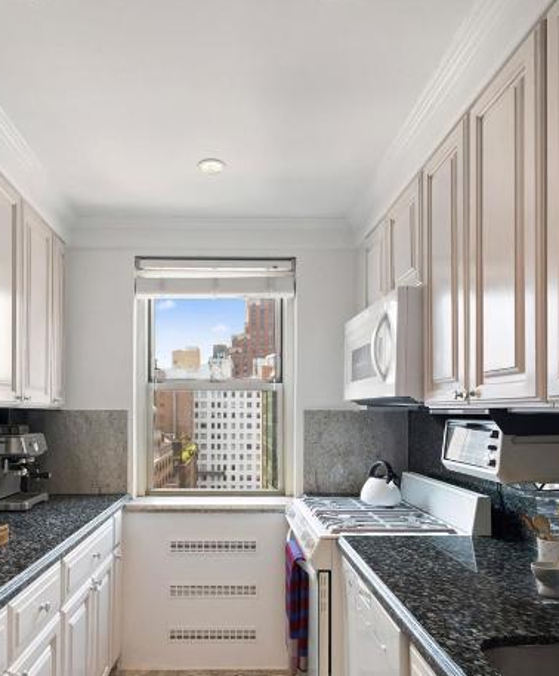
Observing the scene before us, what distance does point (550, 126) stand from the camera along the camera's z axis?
144 cm

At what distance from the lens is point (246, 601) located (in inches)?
122

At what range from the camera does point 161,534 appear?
3.11m

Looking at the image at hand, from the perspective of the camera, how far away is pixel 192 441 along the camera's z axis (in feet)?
11.9

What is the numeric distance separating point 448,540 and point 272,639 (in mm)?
1423

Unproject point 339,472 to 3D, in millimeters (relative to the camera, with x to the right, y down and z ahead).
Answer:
(336, 769, 3428)

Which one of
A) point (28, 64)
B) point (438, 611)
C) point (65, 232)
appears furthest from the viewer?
point (65, 232)

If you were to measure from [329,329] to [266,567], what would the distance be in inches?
53.7

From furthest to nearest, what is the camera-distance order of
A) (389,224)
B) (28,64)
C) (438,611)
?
(389,224) > (28,64) > (438,611)

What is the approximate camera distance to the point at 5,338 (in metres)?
2.36

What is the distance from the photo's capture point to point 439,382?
2137 millimetres

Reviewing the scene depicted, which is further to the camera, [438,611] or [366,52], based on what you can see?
[366,52]

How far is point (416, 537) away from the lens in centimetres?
217

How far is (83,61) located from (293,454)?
2.25 metres

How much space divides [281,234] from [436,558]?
7.11ft

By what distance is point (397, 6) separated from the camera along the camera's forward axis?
1.79 meters

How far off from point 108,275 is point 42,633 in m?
2.16

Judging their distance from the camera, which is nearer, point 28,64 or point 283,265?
point 28,64

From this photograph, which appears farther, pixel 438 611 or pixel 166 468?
pixel 166 468

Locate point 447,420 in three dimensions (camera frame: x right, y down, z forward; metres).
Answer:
(0.71, 0.36, 2.63)

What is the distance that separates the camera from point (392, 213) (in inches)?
110

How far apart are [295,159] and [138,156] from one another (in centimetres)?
67

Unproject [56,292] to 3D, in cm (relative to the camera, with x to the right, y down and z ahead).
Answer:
(-117, -23, 321)
